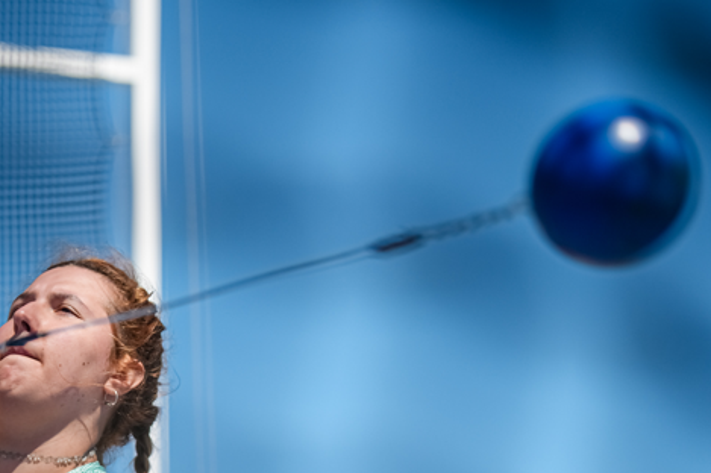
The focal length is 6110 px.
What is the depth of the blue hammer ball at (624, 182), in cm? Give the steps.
Edges: (529, 185), (700, 185)
Physical size ≈ 10.2 cm
Size in the image = 700 − 529 = 171 px
Depth = focal length × physical size ÷ size in the image = 6110 × 10.2 ÷ 171 = 364.5 cm
